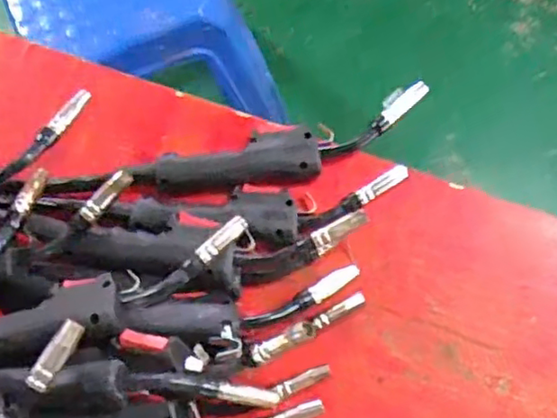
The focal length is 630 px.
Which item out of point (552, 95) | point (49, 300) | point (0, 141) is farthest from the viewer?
point (552, 95)

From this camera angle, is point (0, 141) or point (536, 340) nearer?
point (536, 340)

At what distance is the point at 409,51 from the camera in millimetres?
1505

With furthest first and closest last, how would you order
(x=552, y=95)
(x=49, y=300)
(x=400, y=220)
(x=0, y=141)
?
(x=552, y=95) > (x=0, y=141) > (x=400, y=220) > (x=49, y=300)

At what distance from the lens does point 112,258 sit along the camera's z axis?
0.558 metres

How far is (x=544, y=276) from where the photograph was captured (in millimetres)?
567

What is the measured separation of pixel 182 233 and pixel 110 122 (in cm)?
15.7

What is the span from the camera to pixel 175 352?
1.696 ft

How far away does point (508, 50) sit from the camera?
144.7 centimetres

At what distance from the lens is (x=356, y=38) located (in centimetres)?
151.3

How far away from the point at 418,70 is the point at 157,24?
2.527 ft

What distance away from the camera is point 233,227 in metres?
0.528

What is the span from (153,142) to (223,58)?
431 millimetres

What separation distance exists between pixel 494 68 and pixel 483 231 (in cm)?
100.4

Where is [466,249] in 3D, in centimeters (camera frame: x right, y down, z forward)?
(17.6, 3.7, 57.8)

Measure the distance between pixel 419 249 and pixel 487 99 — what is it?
101.4 centimetres

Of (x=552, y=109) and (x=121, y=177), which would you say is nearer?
(x=121, y=177)

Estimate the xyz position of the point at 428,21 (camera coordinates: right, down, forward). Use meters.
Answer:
(0.357, -0.446, 1.474)

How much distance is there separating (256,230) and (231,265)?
0.139ft

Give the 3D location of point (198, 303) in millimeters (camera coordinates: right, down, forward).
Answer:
(-69, 81, 546)

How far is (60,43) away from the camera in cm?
92.6

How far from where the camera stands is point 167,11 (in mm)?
950

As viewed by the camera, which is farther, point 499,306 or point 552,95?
point 552,95
